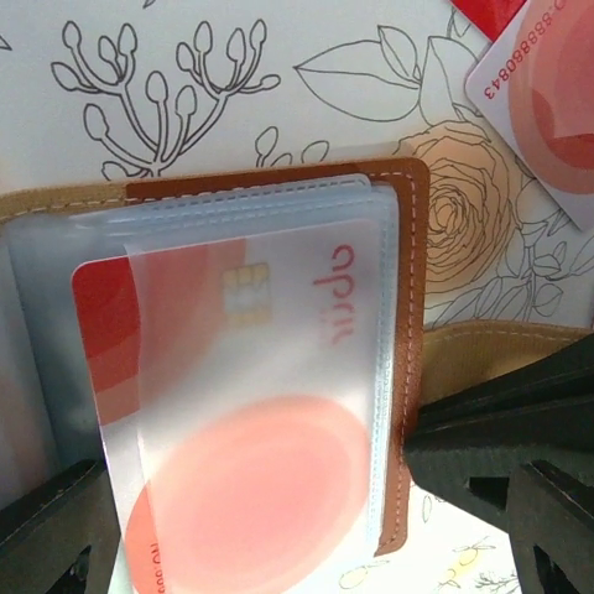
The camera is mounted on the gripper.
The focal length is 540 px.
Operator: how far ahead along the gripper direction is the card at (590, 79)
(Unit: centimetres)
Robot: 5.4 cm
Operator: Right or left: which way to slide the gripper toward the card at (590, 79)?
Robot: right
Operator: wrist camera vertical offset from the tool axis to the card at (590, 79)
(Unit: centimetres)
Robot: 6.5 cm up
